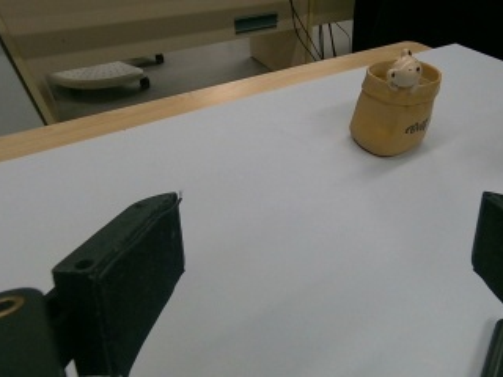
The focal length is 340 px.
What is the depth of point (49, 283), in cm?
23.4
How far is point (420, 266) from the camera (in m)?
0.256
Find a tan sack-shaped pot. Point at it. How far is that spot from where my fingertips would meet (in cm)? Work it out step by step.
Where the fingertips would meet: pixel (322, 211), depth ≈ 11.4 cm
Tan sack-shaped pot: pixel (393, 112), depth ≈ 32.6 cm
Ahead = object depth − fingertip depth = 32.6 − 11.4 = 21.2 cm
Right of the fingertips ≈ 8.7 cm
Down from the fingertips ≈ -8.1 cm
Total distance = √(ahead² + right² + down²) = √(21.2² + 8.7² + (-8.1)²) = 24.3 cm
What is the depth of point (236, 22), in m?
1.474
